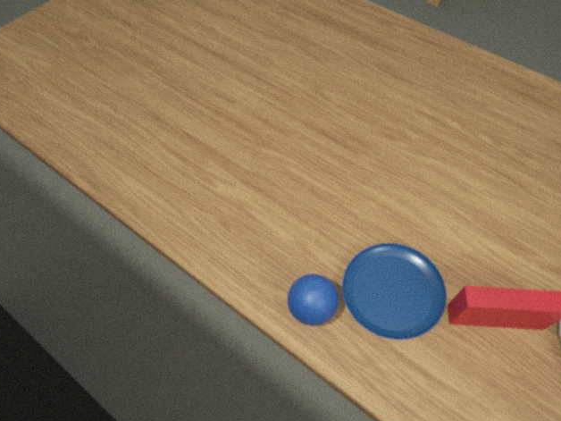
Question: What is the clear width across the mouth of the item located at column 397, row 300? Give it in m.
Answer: 0.14

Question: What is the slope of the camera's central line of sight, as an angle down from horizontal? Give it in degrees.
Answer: 56

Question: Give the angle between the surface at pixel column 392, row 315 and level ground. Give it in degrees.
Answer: 0

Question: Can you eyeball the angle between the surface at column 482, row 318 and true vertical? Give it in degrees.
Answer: 0

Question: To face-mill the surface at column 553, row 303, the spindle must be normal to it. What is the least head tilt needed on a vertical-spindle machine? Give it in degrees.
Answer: 0

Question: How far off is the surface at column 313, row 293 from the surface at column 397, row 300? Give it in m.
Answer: 0.13

